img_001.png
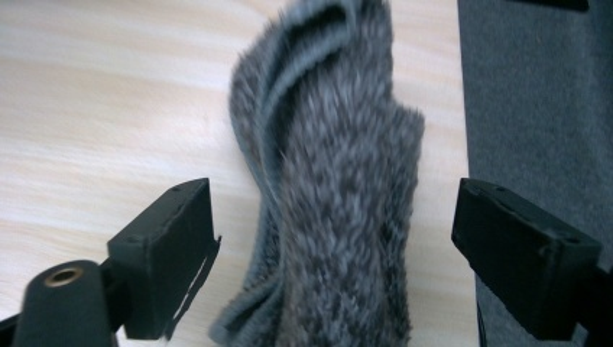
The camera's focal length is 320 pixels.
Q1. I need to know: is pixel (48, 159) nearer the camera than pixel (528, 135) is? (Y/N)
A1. Y

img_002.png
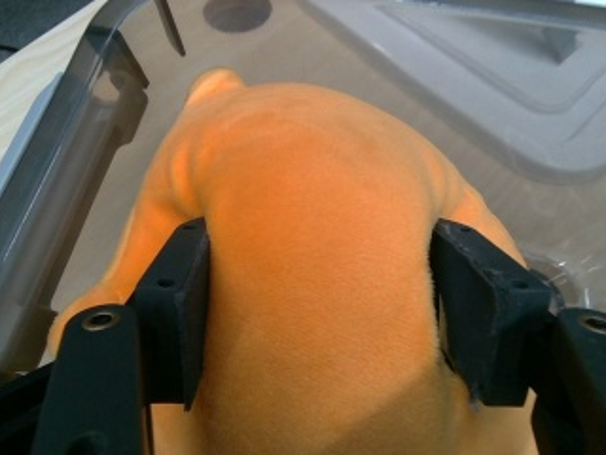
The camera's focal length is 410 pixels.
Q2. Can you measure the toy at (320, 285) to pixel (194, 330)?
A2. 1.0 inches

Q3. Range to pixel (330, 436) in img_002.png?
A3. 2.9 inches

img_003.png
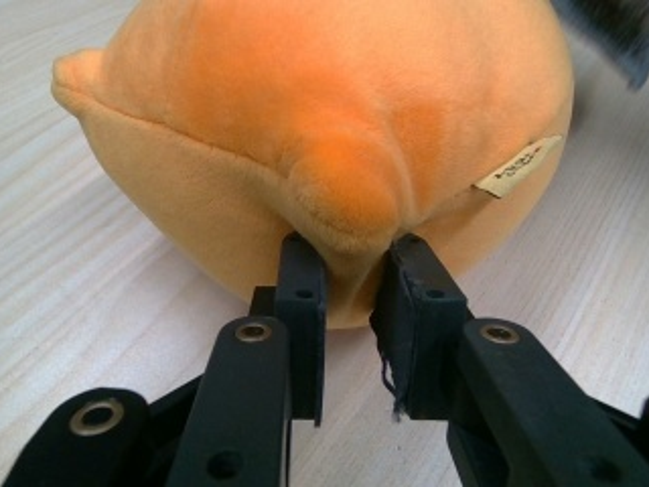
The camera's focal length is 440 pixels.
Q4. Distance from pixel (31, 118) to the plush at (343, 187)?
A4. 7.7 inches

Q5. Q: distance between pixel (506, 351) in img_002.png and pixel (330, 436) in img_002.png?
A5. 1.4 inches

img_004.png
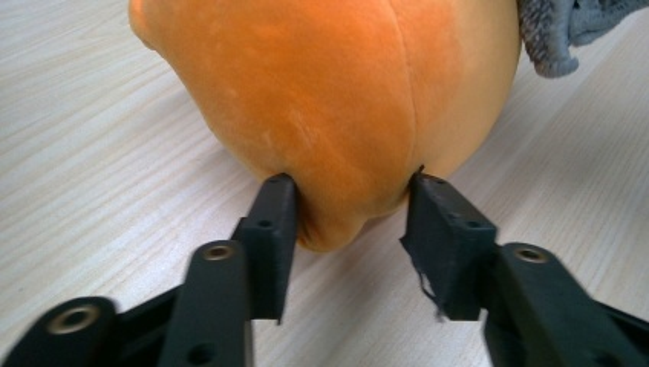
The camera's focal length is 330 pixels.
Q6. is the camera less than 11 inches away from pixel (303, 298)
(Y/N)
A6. Y

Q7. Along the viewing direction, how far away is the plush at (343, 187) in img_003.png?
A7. 3.2 inches

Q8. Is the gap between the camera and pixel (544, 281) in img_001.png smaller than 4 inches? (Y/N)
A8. Y

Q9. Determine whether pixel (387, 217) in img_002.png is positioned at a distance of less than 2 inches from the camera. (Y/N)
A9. N

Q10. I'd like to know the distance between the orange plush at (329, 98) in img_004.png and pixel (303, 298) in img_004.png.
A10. 3.2 inches

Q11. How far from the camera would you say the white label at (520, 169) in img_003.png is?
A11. 4.2 inches

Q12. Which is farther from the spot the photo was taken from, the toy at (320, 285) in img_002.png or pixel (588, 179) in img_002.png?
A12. pixel (588, 179) in img_002.png

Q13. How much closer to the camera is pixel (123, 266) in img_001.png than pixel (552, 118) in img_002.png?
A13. 7.8 inches

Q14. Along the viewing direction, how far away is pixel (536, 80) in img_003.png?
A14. 4.7 inches

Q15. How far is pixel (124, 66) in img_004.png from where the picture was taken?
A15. 7.7 inches

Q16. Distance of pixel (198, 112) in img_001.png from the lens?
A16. 6.2 inches

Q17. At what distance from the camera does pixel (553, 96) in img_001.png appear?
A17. 37.6 inches

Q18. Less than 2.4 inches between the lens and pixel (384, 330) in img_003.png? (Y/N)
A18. N

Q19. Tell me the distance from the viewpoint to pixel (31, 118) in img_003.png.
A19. 8.0 inches

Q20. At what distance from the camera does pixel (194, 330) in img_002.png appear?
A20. 3.0 inches

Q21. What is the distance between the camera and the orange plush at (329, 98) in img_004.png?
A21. 3.0 inches

